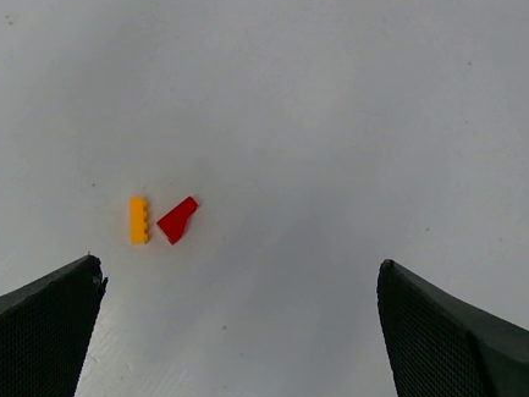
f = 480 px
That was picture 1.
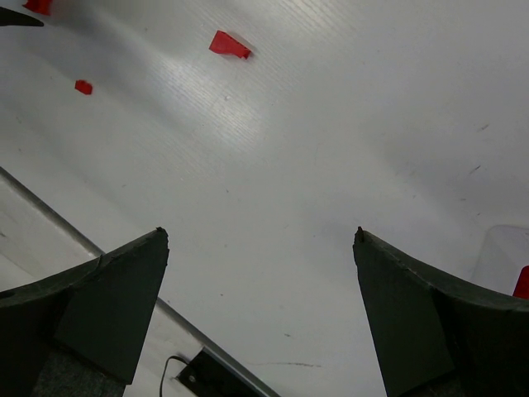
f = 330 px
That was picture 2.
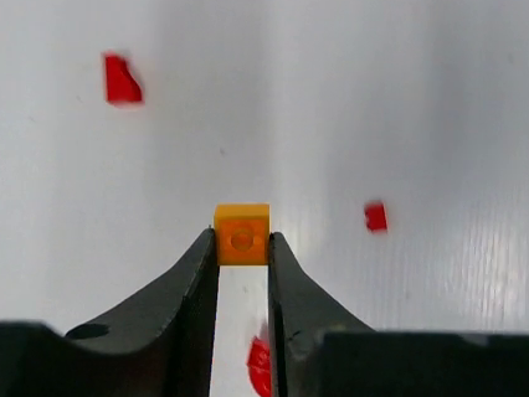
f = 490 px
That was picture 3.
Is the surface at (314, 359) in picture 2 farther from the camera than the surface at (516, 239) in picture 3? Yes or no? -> Yes.
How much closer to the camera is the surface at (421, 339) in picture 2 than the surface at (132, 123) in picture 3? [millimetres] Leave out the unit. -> 239
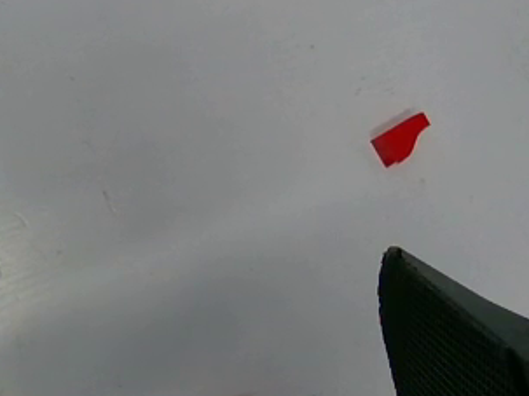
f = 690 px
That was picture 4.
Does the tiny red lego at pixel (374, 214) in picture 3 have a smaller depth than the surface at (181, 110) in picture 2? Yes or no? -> Yes.
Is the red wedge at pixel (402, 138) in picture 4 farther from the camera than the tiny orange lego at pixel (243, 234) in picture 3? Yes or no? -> Yes.
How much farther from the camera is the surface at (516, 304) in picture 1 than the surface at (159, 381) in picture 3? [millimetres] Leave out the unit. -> 338
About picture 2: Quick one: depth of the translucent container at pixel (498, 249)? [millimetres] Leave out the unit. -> 273
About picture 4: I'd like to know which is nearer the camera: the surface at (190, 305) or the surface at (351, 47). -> surface at (190, 305)
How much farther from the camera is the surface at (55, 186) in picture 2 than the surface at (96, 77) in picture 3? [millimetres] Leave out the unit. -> 102
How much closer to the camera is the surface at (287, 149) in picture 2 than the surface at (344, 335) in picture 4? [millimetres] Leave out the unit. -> 62
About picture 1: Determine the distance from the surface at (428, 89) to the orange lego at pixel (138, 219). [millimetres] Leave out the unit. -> 272
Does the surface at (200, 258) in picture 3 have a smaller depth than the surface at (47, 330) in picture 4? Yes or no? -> Yes.
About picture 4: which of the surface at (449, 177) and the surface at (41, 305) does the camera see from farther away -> surface at (449, 177)
